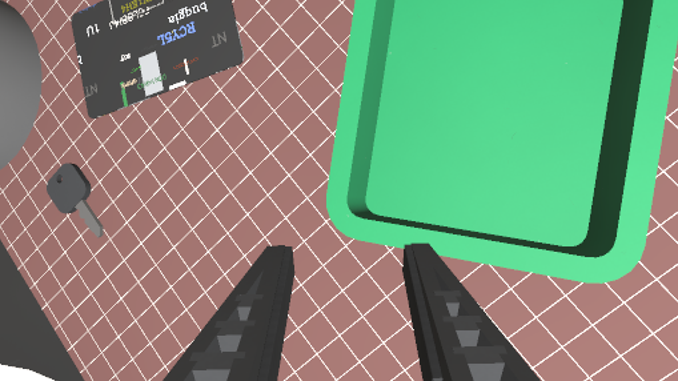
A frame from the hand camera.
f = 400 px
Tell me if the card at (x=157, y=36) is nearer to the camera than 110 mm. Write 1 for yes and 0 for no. 0
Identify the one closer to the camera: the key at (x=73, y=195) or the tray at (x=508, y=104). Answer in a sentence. Of the key at (x=73, y=195) and the tray at (x=508, y=104), the lower depth value goes to the tray.
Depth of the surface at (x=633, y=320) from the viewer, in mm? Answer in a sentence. In this image, the depth of the surface at (x=633, y=320) is roughly 128 mm.
